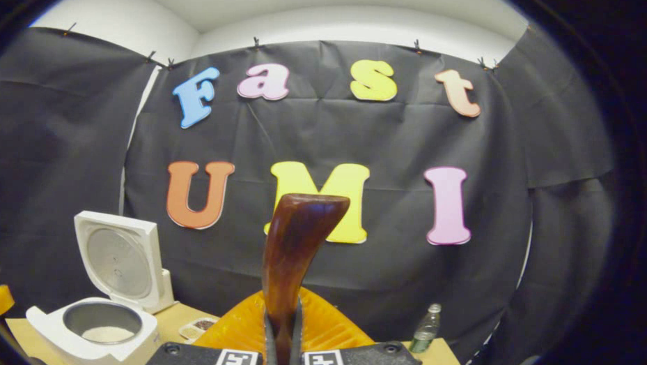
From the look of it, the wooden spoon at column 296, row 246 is 88 millimeters from the camera.
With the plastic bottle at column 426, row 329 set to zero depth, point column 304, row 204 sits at -312 millimeters.
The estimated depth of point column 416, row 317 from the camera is 627 millimeters.
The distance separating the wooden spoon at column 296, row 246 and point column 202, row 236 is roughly 809 millimeters.
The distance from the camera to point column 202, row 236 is 736 millimeters.
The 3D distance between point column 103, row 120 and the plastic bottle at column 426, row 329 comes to 1570 millimeters.
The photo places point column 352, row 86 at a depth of 897 millimeters.
